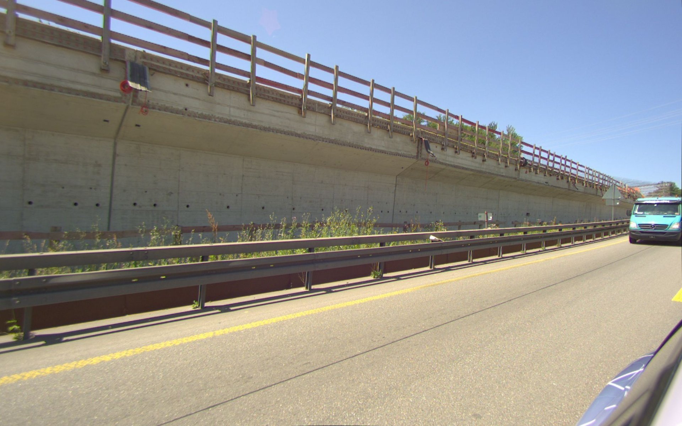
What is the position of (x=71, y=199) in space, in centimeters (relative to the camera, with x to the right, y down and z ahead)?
(-572, -20, 761)

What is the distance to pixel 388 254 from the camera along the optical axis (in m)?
7.57

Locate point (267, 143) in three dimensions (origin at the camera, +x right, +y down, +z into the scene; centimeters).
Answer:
(-196, -179, 1002)

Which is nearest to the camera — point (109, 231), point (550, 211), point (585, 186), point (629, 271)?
point (109, 231)

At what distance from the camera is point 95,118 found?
24.2ft

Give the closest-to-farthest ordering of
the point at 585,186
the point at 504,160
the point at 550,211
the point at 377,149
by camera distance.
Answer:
the point at 377,149 → the point at 504,160 → the point at 550,211 → the point at 585,186

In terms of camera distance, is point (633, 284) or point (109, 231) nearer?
point (633, 284)

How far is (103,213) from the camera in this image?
8.01 m

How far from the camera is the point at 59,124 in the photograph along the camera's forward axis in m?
7.26

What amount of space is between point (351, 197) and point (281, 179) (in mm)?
3049

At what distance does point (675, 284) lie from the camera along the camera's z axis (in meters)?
7.43

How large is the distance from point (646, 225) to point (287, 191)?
17.3 m

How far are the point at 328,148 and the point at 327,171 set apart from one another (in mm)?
1241

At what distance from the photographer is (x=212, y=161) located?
31.4 ft

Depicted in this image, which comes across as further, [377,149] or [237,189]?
[377,149]

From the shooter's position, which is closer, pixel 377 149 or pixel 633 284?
pixel 633 284

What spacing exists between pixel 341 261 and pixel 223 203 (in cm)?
467

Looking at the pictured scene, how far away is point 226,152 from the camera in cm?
981

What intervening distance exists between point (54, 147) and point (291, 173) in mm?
5945

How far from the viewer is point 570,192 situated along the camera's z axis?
2872cm

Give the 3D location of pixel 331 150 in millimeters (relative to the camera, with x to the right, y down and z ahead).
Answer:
(-156, -1817, 11397)

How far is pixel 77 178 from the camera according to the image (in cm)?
768

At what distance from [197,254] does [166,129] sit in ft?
14.5
